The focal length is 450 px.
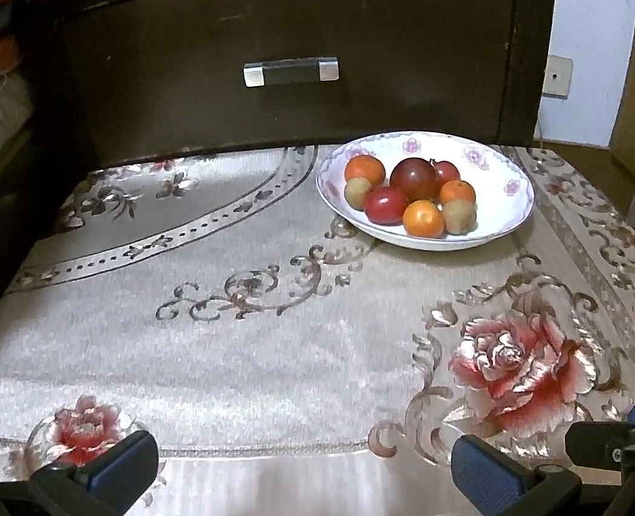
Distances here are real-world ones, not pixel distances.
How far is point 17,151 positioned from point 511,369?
1.602 feet

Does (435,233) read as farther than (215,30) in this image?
No

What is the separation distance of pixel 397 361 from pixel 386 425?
0.149ft

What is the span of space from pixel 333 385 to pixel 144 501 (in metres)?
0.124

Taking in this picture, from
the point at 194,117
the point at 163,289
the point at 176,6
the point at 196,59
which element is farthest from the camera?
the point at 194,117

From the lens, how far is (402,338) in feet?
0.909

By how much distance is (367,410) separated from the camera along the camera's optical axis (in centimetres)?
23.7

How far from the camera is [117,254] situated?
1.174 feet

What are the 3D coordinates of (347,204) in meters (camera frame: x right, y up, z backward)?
(0.024, 0.045, -0.371)

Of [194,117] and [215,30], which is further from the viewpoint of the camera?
[194,117]

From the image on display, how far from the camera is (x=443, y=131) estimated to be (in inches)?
18.66

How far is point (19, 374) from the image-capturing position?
0.257 metres

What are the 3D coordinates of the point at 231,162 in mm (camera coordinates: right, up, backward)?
(-87, 100, -455)

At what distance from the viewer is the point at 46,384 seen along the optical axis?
0.822 ft

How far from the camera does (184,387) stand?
25.2 cm

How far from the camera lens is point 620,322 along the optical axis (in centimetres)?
27.1

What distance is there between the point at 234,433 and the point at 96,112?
38.0 centimetres

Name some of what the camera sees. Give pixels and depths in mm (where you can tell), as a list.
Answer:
- white floral bowl (500,227)
- dark tomato (413,178): 357 mm
- floral cloth (270,336): 283 mm
